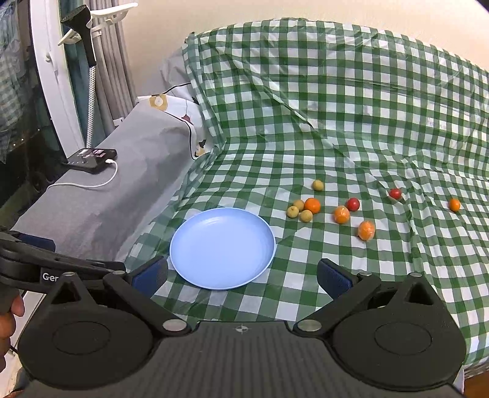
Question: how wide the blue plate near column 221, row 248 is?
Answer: Roughly 19.5 centimetres.

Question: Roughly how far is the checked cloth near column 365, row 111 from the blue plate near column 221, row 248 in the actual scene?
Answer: Roughly 59.6 centimetres.

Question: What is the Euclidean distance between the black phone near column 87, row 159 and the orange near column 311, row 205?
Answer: Roughly 51.1 centimetres.

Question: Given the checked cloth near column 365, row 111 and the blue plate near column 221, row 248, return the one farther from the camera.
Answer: The checked cloth.

